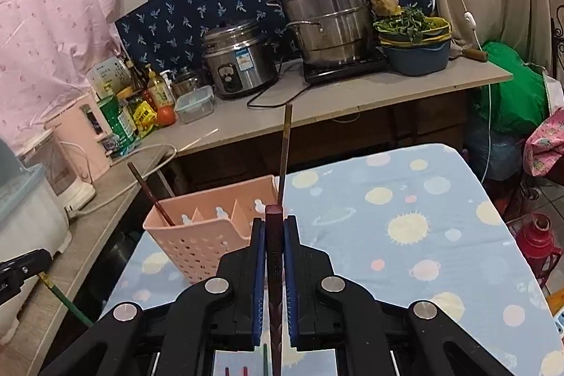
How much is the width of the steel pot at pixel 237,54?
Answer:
The steel pot at pixel 237,54 is roughly 24.1 cm across.
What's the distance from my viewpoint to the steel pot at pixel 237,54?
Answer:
The steel pot at pixel 237,54 has a depth from the camera of 100.1 cm.
